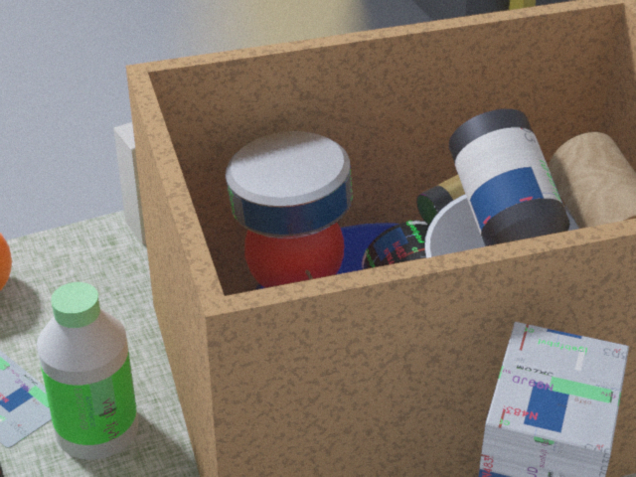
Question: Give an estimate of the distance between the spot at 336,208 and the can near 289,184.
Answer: 36 mm

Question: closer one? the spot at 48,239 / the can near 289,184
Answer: the can near 289,184

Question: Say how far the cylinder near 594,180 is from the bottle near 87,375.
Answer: 347 mm

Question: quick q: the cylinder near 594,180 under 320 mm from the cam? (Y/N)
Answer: N

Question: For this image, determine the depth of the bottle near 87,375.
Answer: 769 mm

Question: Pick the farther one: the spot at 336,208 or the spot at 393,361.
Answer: the spot at 336,208

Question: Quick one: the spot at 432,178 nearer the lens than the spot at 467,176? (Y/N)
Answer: N

